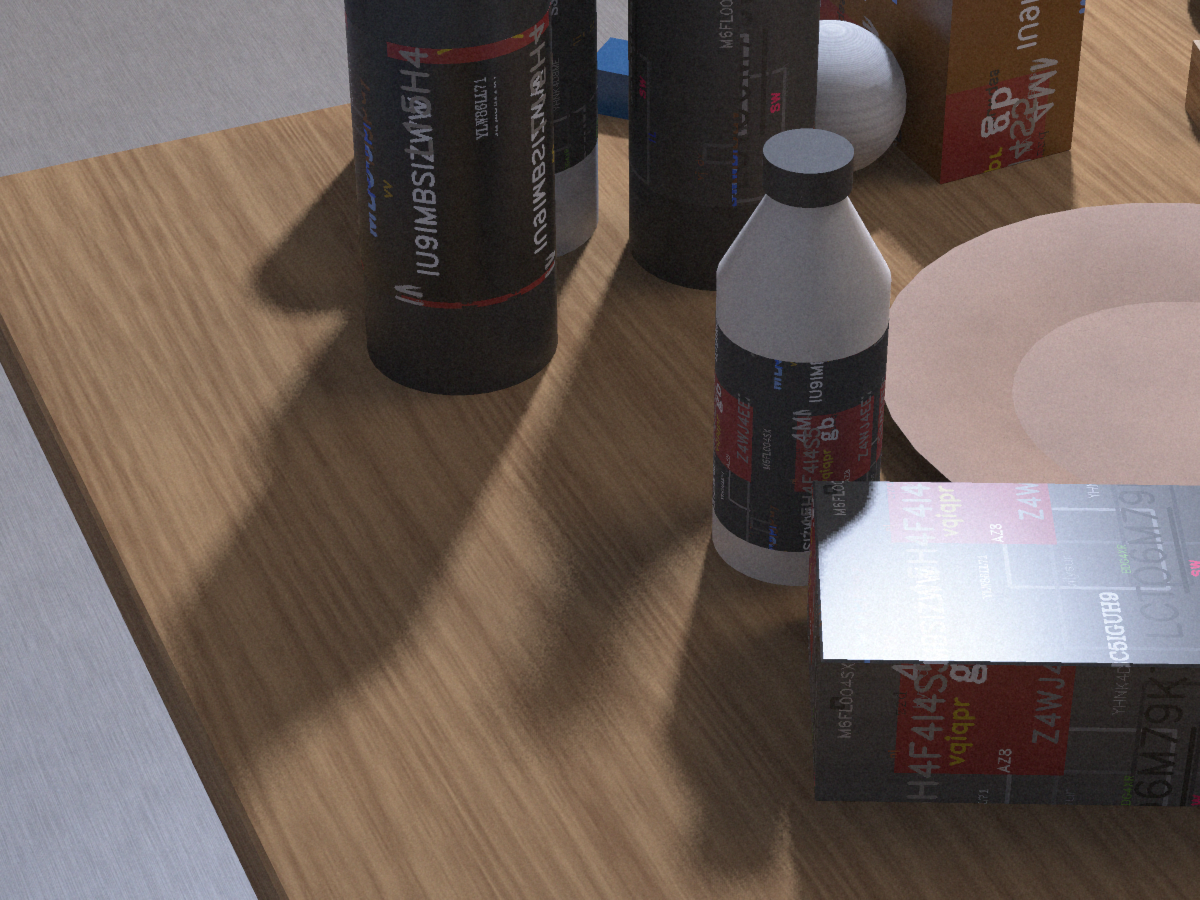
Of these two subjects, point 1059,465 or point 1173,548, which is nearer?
point 1173,548

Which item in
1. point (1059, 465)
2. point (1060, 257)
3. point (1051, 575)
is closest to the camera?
point (1051, 575)

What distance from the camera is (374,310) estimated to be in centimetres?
111.3

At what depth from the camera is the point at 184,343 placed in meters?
1.146

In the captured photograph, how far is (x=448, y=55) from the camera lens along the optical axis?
1.029 meters

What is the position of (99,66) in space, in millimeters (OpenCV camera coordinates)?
(-533, -408, 3062)

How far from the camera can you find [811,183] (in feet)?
3.075

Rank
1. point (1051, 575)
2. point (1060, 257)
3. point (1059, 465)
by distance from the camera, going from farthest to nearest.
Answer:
point (1060, 257)
point (1059, 465)
point (1051, 575)

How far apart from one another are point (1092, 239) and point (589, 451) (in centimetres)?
24.2

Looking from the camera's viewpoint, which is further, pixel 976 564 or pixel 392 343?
pixel 392 343

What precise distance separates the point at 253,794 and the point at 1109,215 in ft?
1.513

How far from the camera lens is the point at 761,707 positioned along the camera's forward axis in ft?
3.157

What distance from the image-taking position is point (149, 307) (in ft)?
3.832

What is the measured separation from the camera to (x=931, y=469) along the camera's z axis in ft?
3.517

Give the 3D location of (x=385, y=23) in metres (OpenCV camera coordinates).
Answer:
(-0.077, -0.152, 1.028)

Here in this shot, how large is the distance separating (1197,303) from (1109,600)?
277 millimetres

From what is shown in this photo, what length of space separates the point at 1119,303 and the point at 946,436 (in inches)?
5.28

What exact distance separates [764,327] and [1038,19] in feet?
1.061

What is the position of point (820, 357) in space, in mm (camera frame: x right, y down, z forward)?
(74, -31, 960)

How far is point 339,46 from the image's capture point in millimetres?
3094

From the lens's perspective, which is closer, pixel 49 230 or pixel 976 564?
pixel 976 564

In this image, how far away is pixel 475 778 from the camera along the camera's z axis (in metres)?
0.935

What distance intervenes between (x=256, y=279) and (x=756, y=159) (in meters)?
0.213
